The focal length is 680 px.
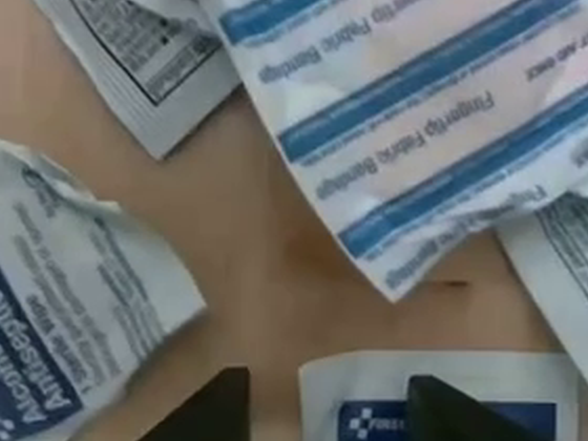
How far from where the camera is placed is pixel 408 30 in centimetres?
9.4

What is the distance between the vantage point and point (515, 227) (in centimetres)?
10.2

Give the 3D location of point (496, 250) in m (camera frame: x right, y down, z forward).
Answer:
(0.031, 0.005, 0.105)

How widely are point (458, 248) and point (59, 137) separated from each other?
0.06 meters

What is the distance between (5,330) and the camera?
0.325 feet

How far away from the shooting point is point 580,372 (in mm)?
106

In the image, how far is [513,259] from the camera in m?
0.10

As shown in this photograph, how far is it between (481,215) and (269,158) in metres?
0.03

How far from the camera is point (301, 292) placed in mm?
103

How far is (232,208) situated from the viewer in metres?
0.10

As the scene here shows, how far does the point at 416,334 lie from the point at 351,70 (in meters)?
0.04

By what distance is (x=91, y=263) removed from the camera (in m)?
0.10

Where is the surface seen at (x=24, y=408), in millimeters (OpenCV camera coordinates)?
(-41, 29, 100)

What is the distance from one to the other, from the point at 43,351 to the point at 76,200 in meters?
0.02

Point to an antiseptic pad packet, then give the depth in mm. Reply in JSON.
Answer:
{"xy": [3, 309], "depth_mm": 99}
